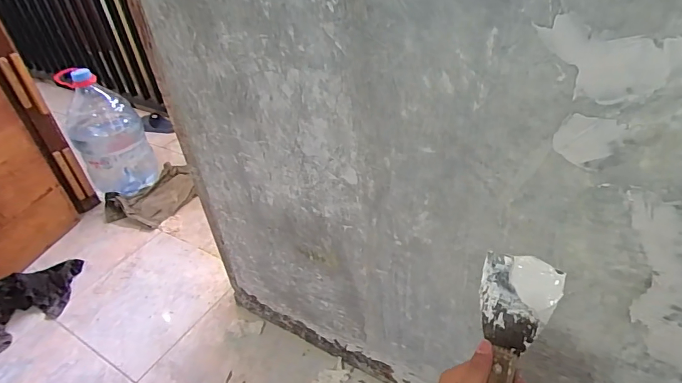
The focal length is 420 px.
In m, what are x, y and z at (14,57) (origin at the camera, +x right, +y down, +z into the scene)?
(-0.918, -0.377, 1.191)

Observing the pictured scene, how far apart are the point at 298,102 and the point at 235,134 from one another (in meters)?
0.173

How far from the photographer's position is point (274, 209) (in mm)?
798

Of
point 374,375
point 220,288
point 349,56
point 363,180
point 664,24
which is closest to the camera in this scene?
point 664,24

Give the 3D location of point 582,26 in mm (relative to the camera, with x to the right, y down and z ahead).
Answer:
(211, -145, 371)

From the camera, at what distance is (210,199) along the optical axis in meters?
0.902

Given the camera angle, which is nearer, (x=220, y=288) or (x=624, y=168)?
(x=624, y=168)

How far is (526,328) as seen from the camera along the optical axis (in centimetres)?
42.1

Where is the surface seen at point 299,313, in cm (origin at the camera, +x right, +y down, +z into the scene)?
(-9.7, 28.6, 98.9)

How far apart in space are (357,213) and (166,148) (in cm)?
152.9

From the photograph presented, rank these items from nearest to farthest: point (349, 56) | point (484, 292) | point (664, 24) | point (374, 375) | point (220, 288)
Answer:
point (664, 24)
point (484, 292)
point (349, 56)
point (374, 375)
point (220, 288)

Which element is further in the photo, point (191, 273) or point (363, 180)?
point (191, 273)

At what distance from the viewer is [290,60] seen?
0.569 m

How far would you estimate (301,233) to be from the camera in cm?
77.7

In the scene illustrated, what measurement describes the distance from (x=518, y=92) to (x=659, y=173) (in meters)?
0.151

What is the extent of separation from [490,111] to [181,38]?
1.594ft

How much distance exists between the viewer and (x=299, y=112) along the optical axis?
0.616 metres

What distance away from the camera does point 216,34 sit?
613 mm

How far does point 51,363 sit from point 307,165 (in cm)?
93.9

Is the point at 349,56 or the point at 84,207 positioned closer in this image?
the point at 349,56

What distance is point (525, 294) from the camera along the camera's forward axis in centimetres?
42.6

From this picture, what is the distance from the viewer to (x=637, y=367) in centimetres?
54.1

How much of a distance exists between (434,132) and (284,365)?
0.737 metres
